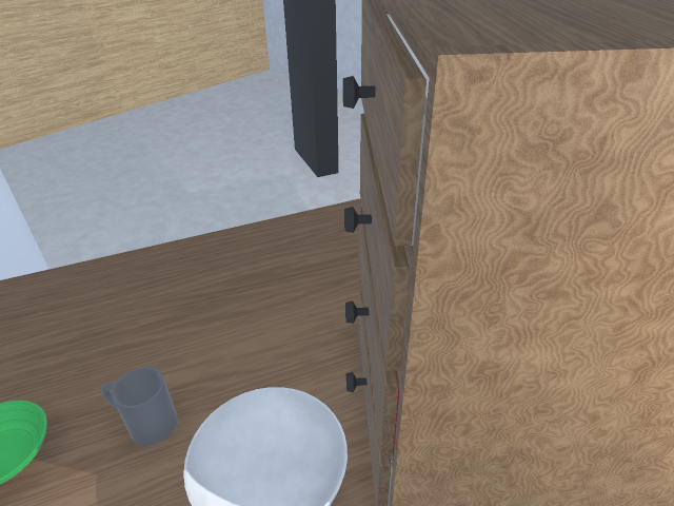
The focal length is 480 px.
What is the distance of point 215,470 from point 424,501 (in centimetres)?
27.5

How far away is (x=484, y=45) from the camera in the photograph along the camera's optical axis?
246 mm

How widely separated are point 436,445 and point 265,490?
279 mm

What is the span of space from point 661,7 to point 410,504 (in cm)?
49.1

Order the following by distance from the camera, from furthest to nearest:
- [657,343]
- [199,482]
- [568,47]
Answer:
[199,482] > [657,343] > [568,47]

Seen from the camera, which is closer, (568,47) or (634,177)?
(568,47)

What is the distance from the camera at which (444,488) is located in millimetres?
489

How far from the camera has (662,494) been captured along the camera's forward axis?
513 mm

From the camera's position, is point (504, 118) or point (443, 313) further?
point (443, 313)

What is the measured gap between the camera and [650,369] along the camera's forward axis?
385mm

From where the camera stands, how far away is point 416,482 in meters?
0.479

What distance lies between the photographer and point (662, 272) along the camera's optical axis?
323 mm

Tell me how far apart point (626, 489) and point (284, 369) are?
0.479 m

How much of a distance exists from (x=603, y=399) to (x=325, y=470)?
13.95 inches

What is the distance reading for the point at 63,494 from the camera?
61.7 centimetres

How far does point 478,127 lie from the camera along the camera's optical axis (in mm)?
257

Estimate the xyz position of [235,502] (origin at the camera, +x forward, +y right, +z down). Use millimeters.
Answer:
(596, -127, 312)

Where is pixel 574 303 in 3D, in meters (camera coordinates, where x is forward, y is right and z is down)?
(0.338, 0.169, 0.036)

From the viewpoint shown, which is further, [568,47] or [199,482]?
[199,482]

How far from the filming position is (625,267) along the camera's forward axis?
12.57 inches

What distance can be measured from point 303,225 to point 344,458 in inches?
24.80

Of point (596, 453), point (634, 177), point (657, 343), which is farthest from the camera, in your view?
point (596, 453)

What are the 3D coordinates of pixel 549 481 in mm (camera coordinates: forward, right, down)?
(487, 217, 233)
